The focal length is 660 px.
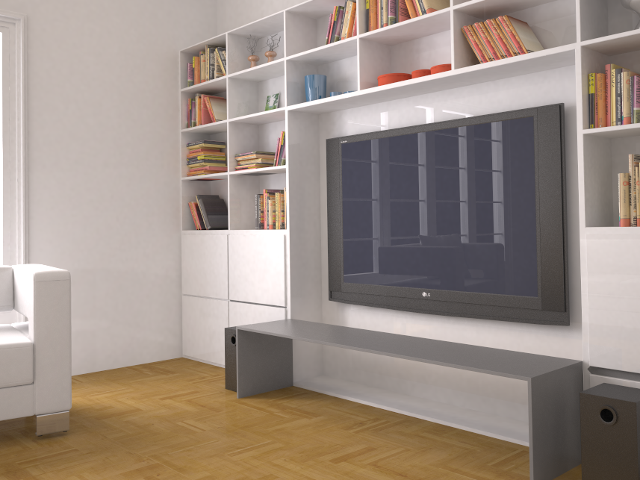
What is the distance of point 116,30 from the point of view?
195 inches

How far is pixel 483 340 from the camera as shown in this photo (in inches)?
142

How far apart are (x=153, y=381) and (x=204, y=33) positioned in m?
2.85

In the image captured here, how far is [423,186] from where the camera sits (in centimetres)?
378

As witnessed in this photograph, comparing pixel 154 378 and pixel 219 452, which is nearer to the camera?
pixel 219 452

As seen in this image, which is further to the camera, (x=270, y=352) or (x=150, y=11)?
(x=150, y=11)

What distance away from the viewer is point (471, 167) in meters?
3.54

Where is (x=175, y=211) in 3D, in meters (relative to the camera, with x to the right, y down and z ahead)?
(-1.16, -0.23, 5.31)

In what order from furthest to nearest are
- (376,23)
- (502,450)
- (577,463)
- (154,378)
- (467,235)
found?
1. (154,378)
2. (376,23)
3. (467,235)
4. (502,450)
5. (577,463)

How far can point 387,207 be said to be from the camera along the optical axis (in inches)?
157

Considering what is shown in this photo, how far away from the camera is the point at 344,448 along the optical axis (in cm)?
315

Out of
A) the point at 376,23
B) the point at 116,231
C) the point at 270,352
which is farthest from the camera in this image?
the point at 116,231

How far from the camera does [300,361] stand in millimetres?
4426

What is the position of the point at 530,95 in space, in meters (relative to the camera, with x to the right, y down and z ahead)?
(1.08, -0.74, 3.36)

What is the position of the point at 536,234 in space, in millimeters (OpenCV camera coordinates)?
(1071, -30, 3274)

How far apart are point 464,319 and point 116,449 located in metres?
1.92

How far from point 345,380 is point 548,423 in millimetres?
1867

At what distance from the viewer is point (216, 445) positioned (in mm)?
3220

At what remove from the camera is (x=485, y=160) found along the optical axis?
348 centimetres

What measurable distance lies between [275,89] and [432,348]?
247 cm

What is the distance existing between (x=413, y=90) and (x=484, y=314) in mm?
1310

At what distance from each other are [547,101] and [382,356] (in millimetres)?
1826

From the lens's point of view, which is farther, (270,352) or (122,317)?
(122,317)
